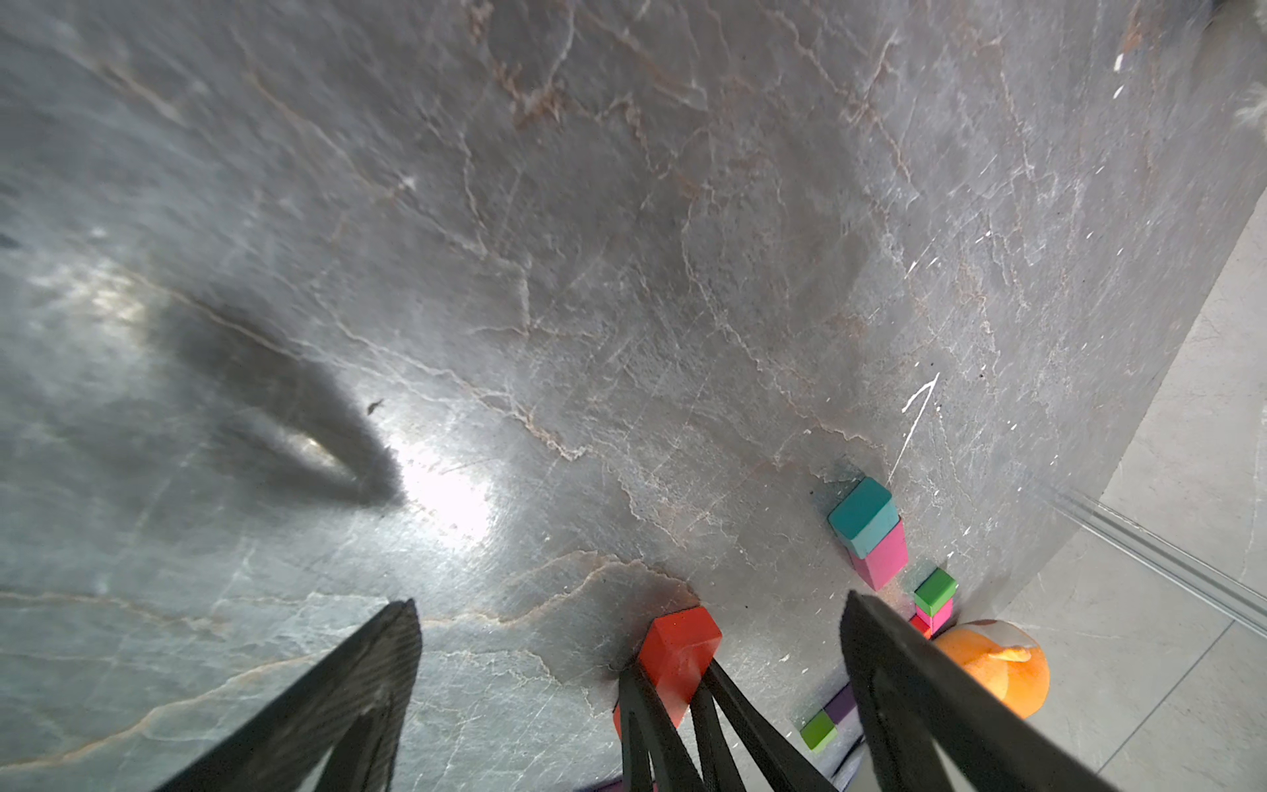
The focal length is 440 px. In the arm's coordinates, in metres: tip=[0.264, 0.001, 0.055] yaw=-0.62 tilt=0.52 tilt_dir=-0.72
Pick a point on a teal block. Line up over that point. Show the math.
Teal block: at (864, 518)
Spot straight below the gripper: (557, 499)
Gap right in the image ≈ 0.145 m
Gap up in the image ≈ -0.071 m
Image right, in the arm's axes = (cos(yaw), sin(yaw)) = (cos(-0.62), sin(-0.62)) = (0.814, -0.581)
Image up, in the arm's axes = (-sin(yaw), cos(yaw)) = (0.581, 0.814)
Move = gap right × image right + gap up × image up = 0.145 × (0.814, -0.581) + (-0.071) × (0.581, 0.814) = (0.077, -0.142) m
Target = tip + move = (0.264, 0.001) + (0.077, -0.142) = (0.341, -0.141) m
Length of the move = √(0.077² + (-0.142)²) = 0.162 m
Already lined up (within 0.02 m)? 0.162 ≥ 0.02, so no
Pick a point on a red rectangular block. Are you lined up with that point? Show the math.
Red rectangular block: at (683, 636)
Spot straight below the gripper: (557, 499)
Gap right in the image ≈ 0.043 m
Gap up in the image ≈ -0.085 m
Image right, in the arm's axes = (cos(yaw), sin(yaw)) = (cos(-0.62), sin(-0.62)) = (0.814, -0.581)
Image up, in the arm's axes = (-sin(yaw), cos(yaw)) = (0.581, 0.814)
Move = gap right × image right + gap up × image up = 0.043 × (0.814, -0.581) + (-0.085) × (0.581, 0.814) = (-0.014, -0.094) m
Target = tip + move = (0.264, 0.001) + (-0.014, -0.094) = (0.250, -0.093) m
Length of the move = √((-0.014)² + (-0.094)²) = 0.095 m
Lined up (within 0.02 m)? 0.095 ≥ 0.02, so no
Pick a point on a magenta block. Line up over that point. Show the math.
Magenta block: at (881, 565)
Spot straight below the gripper: (557, 499)
Gap right in the image ≈ 0.175 m
Gap up in the image ≈ -0.118 m
Image right, in the arm's axes = (cos(yaw), sin(yaw)) = (cos(-0.62), sin(-0.62)) = (0.814, -0.581)
Image up, in the arm's axes = (-sin(yaw), cos(yaw)) = (0.581, 0.814)
Move = gap right × image right + gap up × image up = 0.175 × (0.814, -0.581) + (-0.118) × (0.581, 0.814) = (0.074, -0.198) m
Target = tip + move = (0.264, 0.001) + (0.074, -0.198) = (0.338, -0.197) m
Length of the move = √(0.074² + (-0.198)²) = 0.211 m
Already lined up (within 0.02 m)? 0.211 ≥ 0.02, so no
